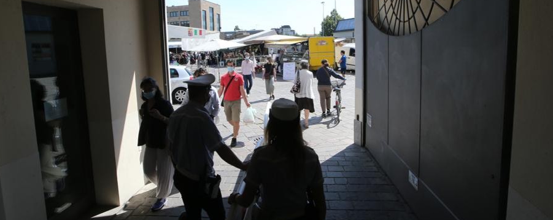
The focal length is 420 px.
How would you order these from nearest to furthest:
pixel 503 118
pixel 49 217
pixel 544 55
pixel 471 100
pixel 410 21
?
1. pixel 544 55
2. pixel 503 118
3. pixel 471 100
4. pixel 49 217
5. pixel 410 21

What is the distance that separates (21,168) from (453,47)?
3.96m

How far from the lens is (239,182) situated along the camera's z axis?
6.27 metres

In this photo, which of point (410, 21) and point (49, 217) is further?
point (410, 21)

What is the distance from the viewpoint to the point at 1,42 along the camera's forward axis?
331 centimetres

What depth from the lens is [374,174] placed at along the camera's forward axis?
669 centimetres

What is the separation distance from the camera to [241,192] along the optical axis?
3219 millimetres

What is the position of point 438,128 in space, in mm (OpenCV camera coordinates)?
(1642, 190, 4319)

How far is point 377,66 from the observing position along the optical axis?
7.27 m

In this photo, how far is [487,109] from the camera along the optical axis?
328 centimetres

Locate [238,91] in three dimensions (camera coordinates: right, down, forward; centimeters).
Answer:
(-78, -37, 867)

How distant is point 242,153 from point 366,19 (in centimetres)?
344

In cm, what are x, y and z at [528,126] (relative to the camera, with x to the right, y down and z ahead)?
(152, 10, 259)

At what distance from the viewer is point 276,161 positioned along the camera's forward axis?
2.67 m

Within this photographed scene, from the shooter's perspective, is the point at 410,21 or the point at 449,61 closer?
the point at 449,61

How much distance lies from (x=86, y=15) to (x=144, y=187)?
256 centimetres

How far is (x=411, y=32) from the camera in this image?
5.77 meters

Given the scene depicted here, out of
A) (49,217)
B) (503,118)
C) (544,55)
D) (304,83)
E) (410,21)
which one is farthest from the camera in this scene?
(304,83)

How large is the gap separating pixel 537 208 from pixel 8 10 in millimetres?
4058

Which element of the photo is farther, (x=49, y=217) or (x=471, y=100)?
(x=49, y=217)

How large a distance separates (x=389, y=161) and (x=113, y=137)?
155 inches

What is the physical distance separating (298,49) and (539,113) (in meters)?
35.9

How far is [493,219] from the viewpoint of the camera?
3.18 meters
